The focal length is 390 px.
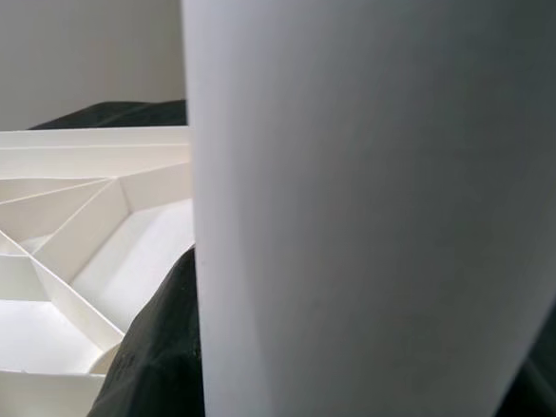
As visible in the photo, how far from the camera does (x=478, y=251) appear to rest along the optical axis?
5.2cm

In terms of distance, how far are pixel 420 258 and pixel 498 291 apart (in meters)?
0.013

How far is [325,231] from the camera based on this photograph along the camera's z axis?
5.3cm

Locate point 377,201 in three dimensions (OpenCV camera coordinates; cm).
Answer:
(1.3, -0.1, 5.1)

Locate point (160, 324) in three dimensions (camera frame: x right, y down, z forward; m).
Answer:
(-0.020, 0.019, 0.064)

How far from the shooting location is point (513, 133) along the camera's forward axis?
4.7 centimetres

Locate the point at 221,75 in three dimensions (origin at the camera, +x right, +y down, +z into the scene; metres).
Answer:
(-0.007, -0.017, 0.050)

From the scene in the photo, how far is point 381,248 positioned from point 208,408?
0.041m

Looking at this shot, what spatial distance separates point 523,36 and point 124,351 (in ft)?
0.235

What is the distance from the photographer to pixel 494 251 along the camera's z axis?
53 millimetres

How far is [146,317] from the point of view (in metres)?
0.066

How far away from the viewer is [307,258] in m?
0.055

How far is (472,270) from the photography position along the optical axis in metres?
0.054

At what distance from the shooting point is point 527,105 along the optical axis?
0.149 ft

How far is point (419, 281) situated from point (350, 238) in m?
0.012

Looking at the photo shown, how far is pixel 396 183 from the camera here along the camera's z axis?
0.049 m
